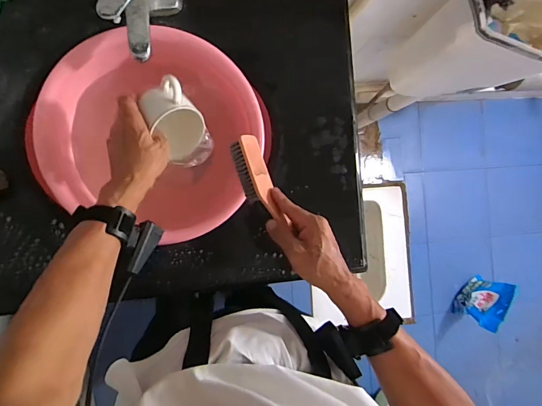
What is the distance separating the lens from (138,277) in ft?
1.849

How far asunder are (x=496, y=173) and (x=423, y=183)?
30.2 cm

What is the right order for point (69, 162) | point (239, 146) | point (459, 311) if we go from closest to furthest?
point (239, 146)
point (69, 162)
point (459, 311)

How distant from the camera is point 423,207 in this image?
153.0 cm

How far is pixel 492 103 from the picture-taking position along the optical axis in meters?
1.507

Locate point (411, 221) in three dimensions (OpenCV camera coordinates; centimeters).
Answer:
(57.9, 7.6, 151.4)

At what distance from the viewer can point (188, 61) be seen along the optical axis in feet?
1.960

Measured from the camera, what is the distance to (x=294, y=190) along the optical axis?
2.026 ft

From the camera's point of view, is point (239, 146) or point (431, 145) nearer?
point (239, 146)

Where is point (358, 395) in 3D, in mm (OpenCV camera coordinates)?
(89, 195, 370)

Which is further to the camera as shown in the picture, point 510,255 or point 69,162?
point 510,255

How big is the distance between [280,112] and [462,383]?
4.887 feet

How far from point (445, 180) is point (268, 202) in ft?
4.171

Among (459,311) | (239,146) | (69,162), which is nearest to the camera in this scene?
(239,146)

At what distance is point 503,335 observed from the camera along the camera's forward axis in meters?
1.532

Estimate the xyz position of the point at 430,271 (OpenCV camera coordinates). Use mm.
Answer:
(653, 282, 1504)

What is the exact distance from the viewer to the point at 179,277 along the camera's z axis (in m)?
0.588

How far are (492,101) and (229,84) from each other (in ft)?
4.382

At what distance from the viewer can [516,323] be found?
153.6 cm

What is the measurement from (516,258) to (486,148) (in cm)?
46.7

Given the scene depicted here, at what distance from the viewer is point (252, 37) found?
2.016 feet

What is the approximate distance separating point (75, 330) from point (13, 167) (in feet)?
1.092
